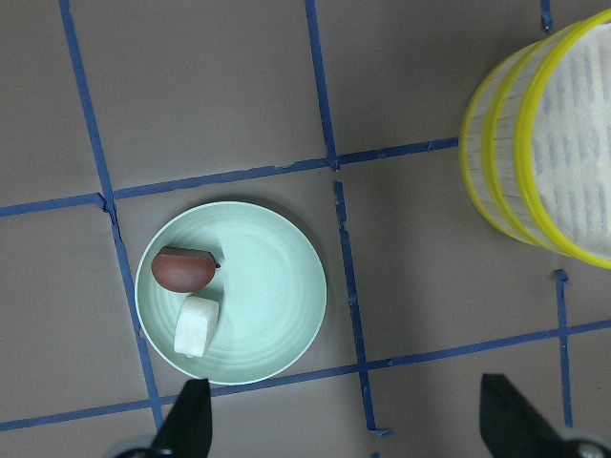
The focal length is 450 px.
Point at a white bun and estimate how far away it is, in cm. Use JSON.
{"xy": [197, 325], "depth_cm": 45.1}
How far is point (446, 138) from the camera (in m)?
0.484
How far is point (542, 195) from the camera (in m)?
0.393
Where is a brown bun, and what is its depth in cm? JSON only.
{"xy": [183, 270], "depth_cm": 45.0}
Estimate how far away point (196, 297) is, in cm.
47.1
